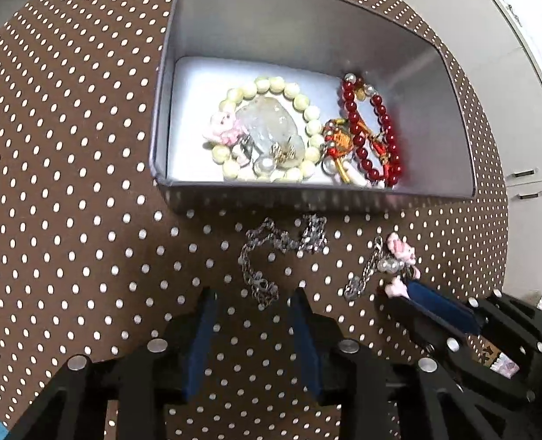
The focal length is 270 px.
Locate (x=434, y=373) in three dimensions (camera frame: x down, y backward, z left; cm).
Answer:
(4.6, -6.5, -5.1)

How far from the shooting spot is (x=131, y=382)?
2.49 inches

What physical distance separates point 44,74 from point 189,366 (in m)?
0.262

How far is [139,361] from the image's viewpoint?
2.92 inches

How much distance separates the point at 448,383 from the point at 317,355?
44mm

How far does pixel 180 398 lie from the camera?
65 millimetres

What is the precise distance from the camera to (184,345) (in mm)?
85

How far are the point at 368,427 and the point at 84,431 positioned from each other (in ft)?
0.261

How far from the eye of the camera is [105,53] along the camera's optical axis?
180 mm

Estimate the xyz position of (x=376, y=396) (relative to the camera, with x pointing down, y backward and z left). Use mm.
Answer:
(46, -60, -29)

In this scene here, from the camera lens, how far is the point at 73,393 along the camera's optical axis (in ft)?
0.180

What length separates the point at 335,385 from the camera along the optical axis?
2.67 inches

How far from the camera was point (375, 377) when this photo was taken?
6.6 centimetres

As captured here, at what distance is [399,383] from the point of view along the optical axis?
0.216 feet

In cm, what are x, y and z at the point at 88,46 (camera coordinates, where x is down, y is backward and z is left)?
(-16.0, -17.4, 15.9)
